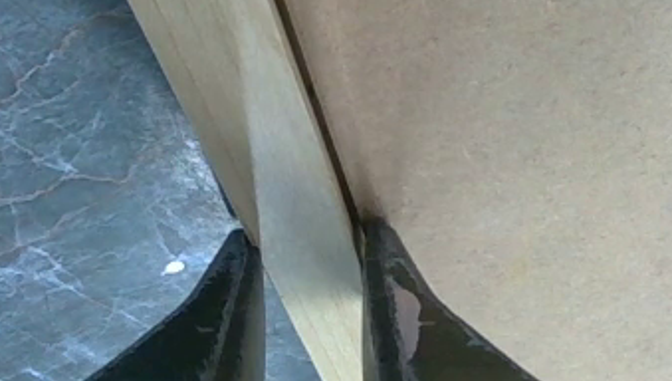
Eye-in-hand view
- How far is point column 373, row 112 from me, looking through this camera? Report lengths in mm. Answer in a sentence.
- From the viewpoint of this photo, point column 373, row 112 is 137 mm away.
- distance from camera to point column 516, row 120? Report lengths in mm. Answer in a sentence.
- Point column 516, row 120 is at a depth of 143 mm.
- Estimate, in the real 3D scene, the distance from point column 274, row 175 to point column 516, row 120. Report lengths in mm. Answer in a sentence.
- Taking depth into account, point column 274, row 175 and point column 516, row 120 are 41 mm apart.
- Distance of point column 26, row 18 from the lens? Report lengths in mm. Answer in a sentence.
- Point column 26, row 18 has a depth from the camera of 114 mm.
- Determine whether point column 274, row 175 is positioned at a distance of less than 260 mm from the camera. Write 1 for yes and 0 for no.
- 1
- I'd like the distance from the camera to point column 456, row 102. Report lengths in mm. Answer in a sentence.
- From the viewpoint of this photo, point column 456, row 102 is 138 mm away.
- distance camera point column 117, row 137
Report lengths in mm. Answer in a sentence.
- From where the picture was taken, point column 117, row 137 is about 133 mm away.
